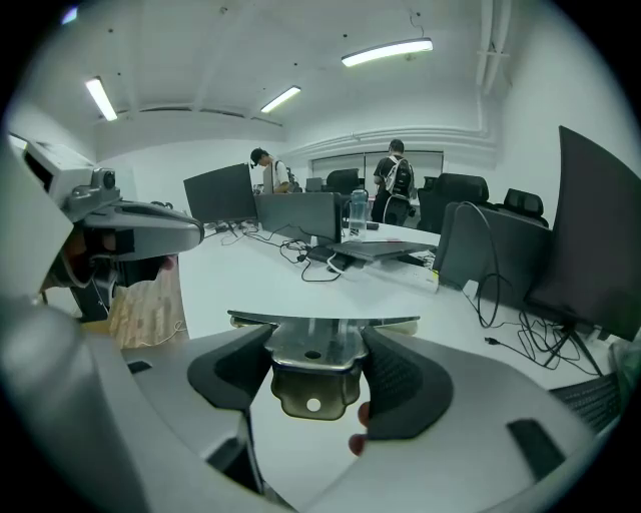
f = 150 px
The distance from the camera to point column 214, row 156 comes out to 2.99 m.
The distance from the camera to point column 199, row 170 is 2.82 m.
The clip seen at column 310, row 360 appears at a camera distance of 0.08 m.
The clip seen at column 310, row 360 and point column 199, row 170 sit about 4.53 m from each other.
Point column 313, row 134 appears at a camera distance of 3.53 m.
Judging by eye, point column 229, row 201 is 0.91 m from the camera.
The distance between the lens and point column 372, row 148 is 3.10 m.
